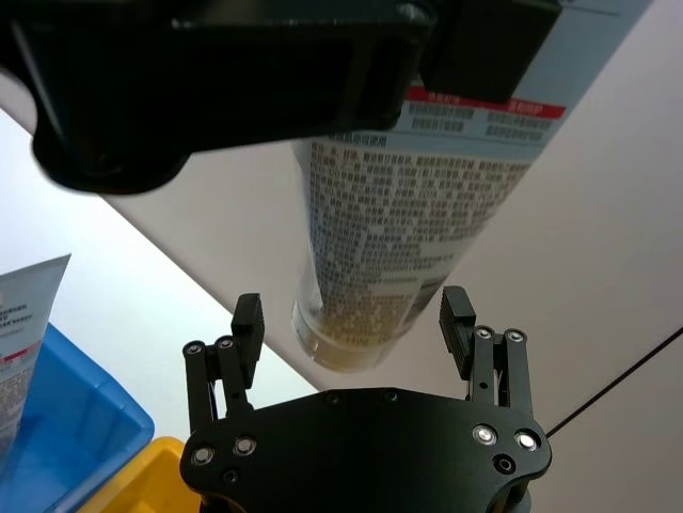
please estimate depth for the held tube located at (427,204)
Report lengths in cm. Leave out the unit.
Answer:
9.7
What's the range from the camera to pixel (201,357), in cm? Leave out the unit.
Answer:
14.6
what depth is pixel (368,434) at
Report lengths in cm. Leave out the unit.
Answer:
10.9
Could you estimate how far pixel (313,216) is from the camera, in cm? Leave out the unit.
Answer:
10.5
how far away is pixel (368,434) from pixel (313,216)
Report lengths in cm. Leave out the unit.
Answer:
5.8
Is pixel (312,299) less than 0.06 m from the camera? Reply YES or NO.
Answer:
NO
